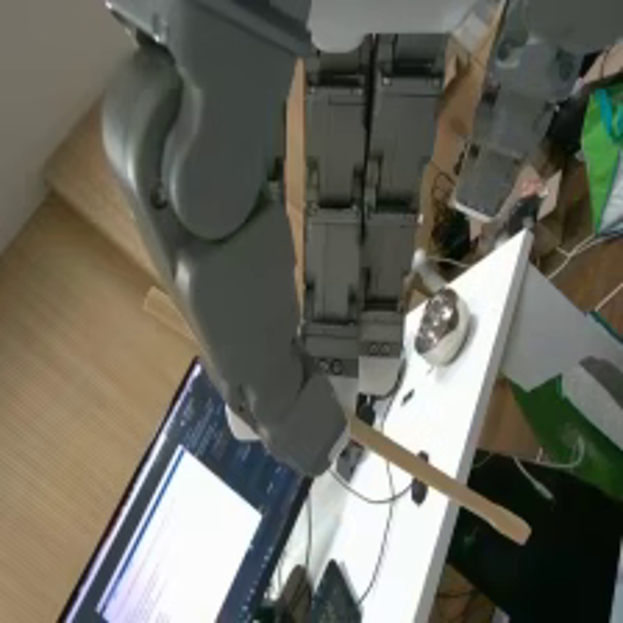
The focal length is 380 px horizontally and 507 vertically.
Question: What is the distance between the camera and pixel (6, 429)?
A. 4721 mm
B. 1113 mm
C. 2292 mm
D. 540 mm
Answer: C. 2292 mm

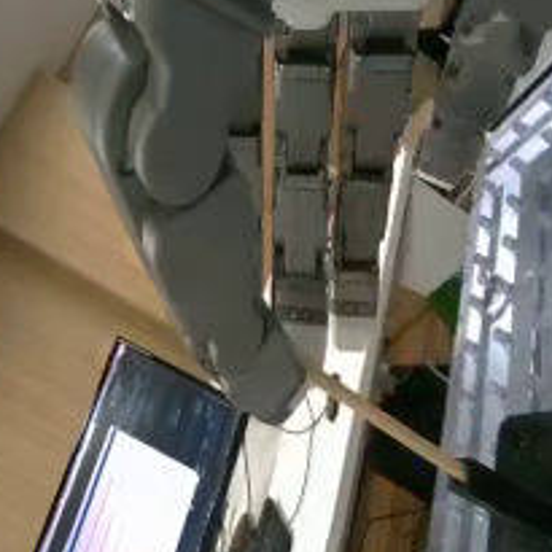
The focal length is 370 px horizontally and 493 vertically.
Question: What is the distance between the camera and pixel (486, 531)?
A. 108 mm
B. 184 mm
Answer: B. 184 mm

